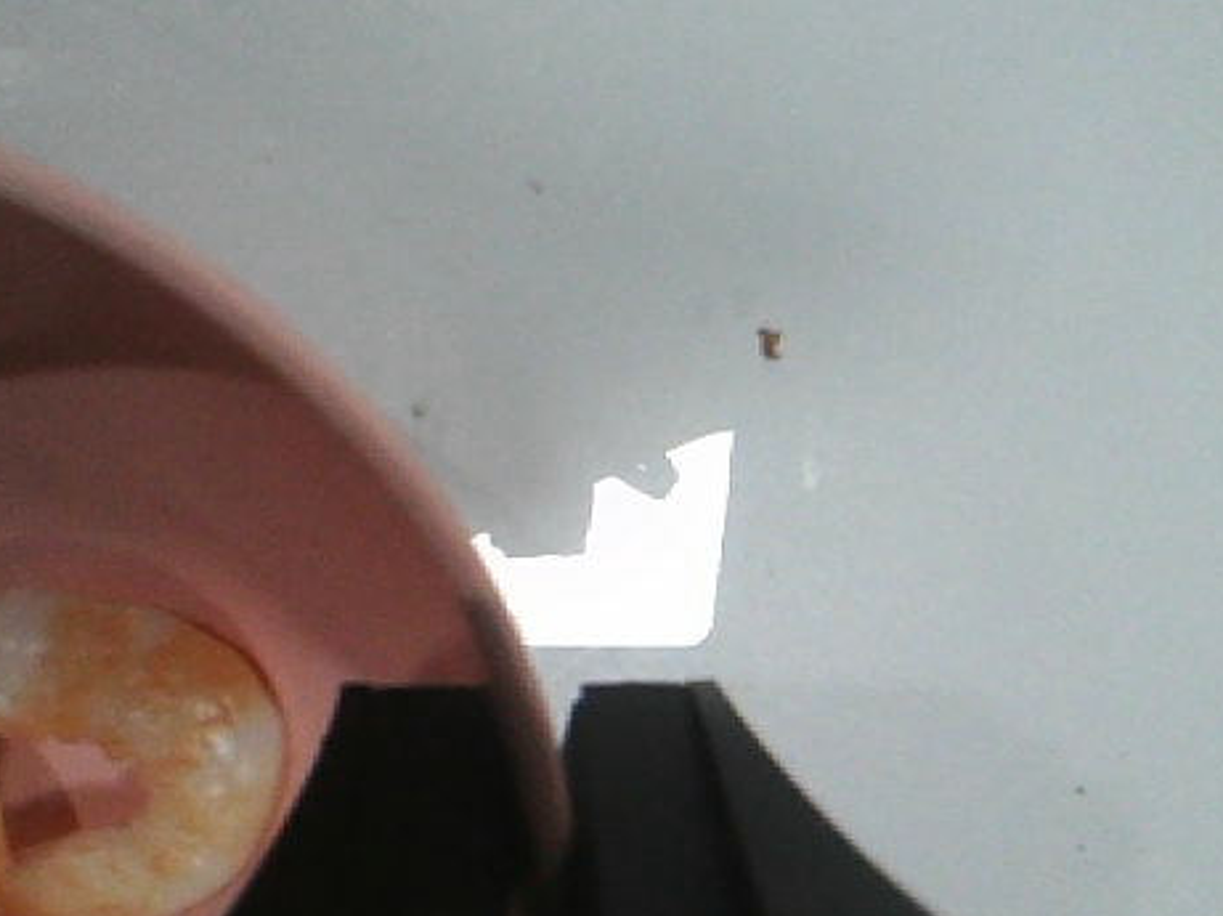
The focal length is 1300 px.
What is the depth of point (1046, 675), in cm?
18.0
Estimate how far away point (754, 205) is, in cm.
15.8
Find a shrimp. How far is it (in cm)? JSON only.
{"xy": [64, 667], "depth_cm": 15.3}
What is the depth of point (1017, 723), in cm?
18.2
